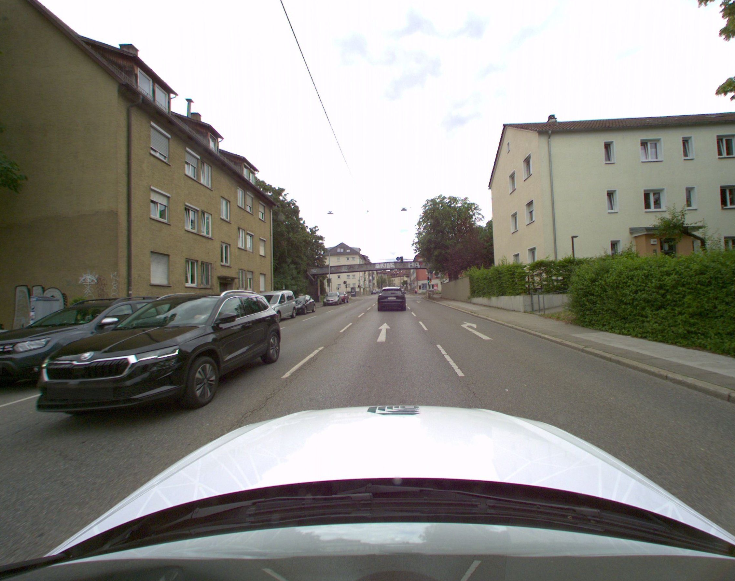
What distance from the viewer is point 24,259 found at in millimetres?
13013

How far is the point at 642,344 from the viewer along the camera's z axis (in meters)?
6.66

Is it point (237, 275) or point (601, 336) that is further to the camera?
point (237, 275)

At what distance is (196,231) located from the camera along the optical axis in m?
17.7

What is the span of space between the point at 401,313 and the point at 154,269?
1251cm

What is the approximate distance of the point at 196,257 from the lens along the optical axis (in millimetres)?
17569

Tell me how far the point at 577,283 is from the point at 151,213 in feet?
58.2

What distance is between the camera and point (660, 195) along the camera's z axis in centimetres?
1732

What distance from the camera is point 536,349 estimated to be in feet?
24.3

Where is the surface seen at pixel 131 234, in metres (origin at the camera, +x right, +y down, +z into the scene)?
(-9.44, -2.21, 13.42)

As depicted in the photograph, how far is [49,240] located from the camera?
13.0m

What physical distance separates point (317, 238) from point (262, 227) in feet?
118

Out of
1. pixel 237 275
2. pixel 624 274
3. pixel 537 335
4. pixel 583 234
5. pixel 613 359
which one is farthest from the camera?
pixel 237 275

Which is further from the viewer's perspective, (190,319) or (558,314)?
(558,314)

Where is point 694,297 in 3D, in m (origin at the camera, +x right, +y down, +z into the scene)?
(6.70, 0.14, 6.00)

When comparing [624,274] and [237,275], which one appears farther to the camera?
[237,275]

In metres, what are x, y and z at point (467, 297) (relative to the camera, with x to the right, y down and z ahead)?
(9.00, 0.61, 27.52)

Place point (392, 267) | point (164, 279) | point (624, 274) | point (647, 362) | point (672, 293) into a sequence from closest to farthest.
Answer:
point (647, 362), point (672, 293), point (624, 274), point (164, 279), point (392, 267)

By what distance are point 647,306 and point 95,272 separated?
58.9 ft

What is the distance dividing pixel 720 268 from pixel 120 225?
57.8ft

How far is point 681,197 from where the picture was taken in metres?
16.8

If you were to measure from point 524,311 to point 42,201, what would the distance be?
2091 cm

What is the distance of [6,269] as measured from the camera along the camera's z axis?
13085mm
